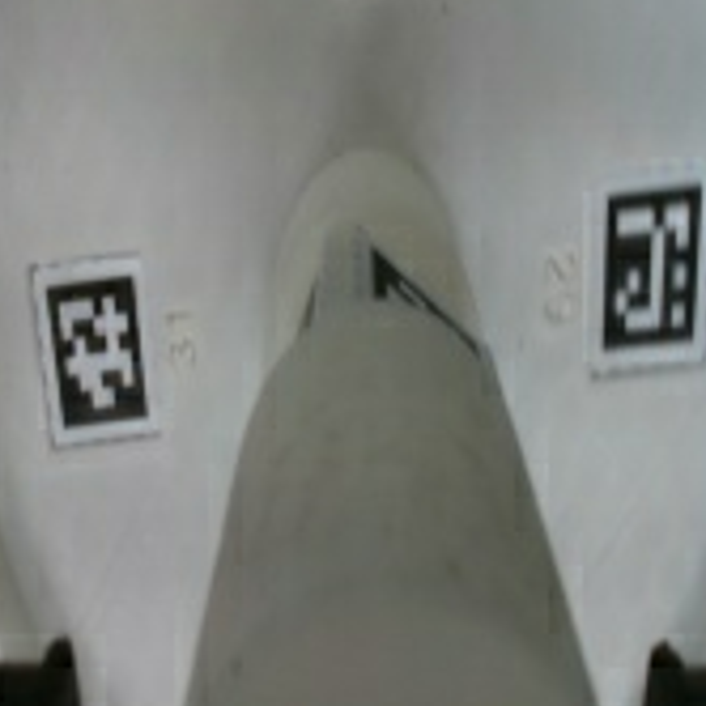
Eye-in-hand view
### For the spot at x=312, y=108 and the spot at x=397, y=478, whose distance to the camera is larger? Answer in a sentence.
The more distant is the spot at x=312, y=108.

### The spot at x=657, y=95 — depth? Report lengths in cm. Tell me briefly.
Roughly 14.6 cm.

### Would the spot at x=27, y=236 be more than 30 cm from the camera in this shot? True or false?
False

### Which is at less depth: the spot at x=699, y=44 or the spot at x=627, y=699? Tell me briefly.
The spot at x=699, y=44, it seems.

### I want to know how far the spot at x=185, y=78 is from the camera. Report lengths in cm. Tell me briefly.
Close to 14.2 cm.

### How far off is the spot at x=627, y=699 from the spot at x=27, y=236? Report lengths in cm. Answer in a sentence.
The distance is about 15.7 cm.

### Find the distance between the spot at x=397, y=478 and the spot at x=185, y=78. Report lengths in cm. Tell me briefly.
Around 9.9 cm, point to point.

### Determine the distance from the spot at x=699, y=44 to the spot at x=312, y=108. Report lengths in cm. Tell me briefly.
Around 8.1 cm.

